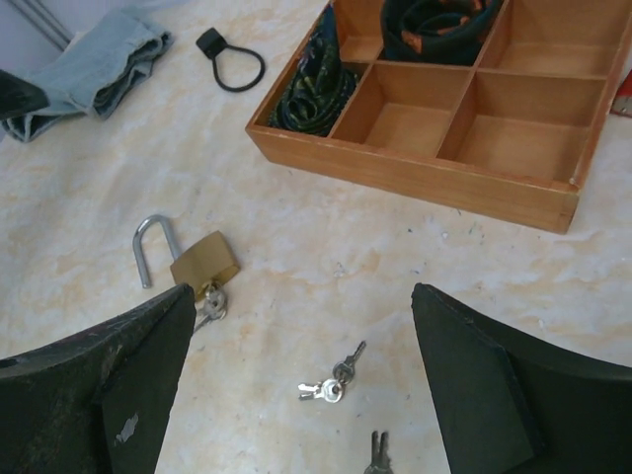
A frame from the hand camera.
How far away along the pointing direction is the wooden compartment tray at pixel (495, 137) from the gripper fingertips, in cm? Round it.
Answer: 17 cm.
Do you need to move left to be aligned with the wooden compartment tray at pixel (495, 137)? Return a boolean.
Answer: False
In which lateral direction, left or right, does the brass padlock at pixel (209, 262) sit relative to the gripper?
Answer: Left.
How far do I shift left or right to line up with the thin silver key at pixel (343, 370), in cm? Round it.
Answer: Right by 2 cm.
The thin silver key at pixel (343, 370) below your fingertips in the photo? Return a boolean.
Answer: True.
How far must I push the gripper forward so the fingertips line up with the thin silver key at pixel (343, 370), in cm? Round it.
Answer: 2 cm.
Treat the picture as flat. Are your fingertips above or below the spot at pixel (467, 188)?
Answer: Below.
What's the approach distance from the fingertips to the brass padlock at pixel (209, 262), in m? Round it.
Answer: 0.12 m.
